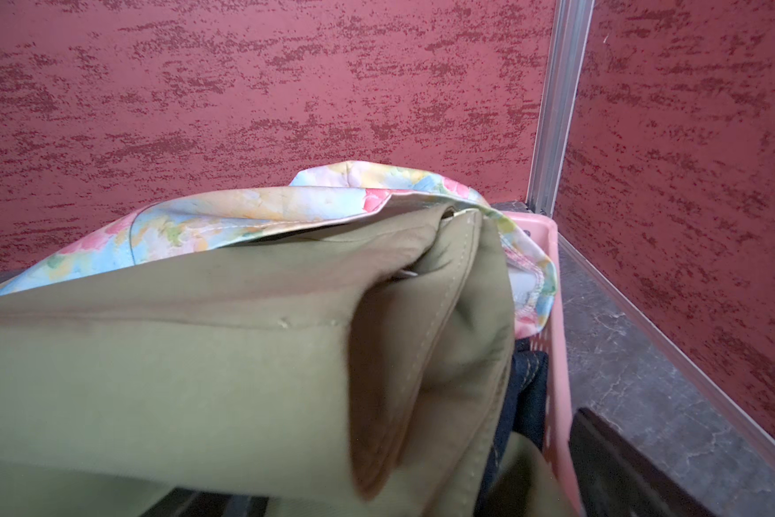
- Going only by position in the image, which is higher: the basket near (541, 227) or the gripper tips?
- the basket near (541, 227)
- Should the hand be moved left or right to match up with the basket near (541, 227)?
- right
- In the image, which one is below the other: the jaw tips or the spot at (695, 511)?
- the spot at (695, 511)
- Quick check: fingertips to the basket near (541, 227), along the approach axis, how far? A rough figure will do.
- about 177 millimeters
